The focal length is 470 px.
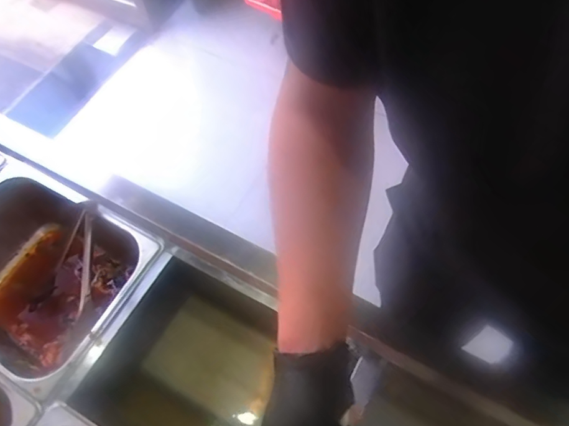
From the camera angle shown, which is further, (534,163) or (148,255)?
(148,255)

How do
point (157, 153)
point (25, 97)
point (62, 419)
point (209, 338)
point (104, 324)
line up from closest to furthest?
1. point (62, 419)
2. point (104, 324)
3. point (209, 338)
4. point (25, 97)
5. point (157, 153)

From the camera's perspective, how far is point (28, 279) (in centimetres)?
80.4

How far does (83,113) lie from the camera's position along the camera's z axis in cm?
197.5

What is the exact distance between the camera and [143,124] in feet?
7.498

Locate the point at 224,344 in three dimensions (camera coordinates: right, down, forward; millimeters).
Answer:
(-94, 202, 715)

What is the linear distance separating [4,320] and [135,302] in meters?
0.307

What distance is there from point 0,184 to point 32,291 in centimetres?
20.9

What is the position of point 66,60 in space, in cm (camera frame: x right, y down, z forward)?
(-94.3, -66.0, 196.9)

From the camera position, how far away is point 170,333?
733 mm

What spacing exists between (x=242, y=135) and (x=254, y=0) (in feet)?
2.900

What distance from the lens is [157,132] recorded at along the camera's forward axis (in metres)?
2.362

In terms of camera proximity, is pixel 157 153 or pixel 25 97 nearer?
pixel 25 97

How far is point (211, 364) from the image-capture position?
27.51 inches

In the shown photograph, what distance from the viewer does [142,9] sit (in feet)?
8.124

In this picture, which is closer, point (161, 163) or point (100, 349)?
point (100, 349)

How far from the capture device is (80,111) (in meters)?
1.939

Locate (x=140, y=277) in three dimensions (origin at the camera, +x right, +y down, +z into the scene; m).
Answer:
(-0.202, 0.089, 0.640)

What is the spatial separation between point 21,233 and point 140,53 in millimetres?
1794

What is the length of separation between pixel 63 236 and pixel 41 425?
39.2 centimetres

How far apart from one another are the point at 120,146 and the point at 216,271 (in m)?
1.748

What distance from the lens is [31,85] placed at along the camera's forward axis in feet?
6.937

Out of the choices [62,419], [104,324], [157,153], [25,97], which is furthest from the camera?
[157,153]
